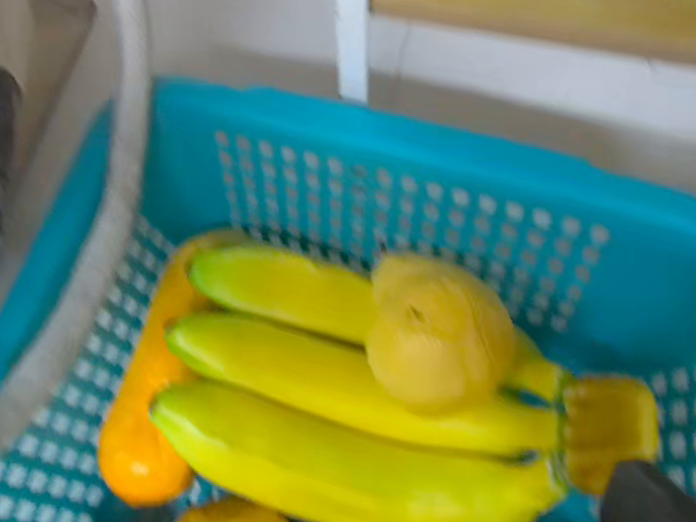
**the point at (426,369) further from lens than the point at (612,500)**
Yes.

**Who is nearer to the camera, the point at (565,171) or the point at (643,16)?**
The point at (643,16).

**what is distance of the point at (342,511) to the camera
Answer in cm. Round it.**
30 centimeters.

**How far is the point at (509,152) from me, looking through this camera, in cm? Round it.**
27 centimeters.

**I'd like to know the distance between the point at (565,171) and the point at (612,500). Answer in cm. Round it.**
18 centimeters.

**Checking: how far is the point at (443,156) from my camera right now, in cm? Round it.**
27 centimeters.

**Could you work out the distance between the point at (342,511) and the point at (509,152), in cm? Round it.**
15 centimeters.

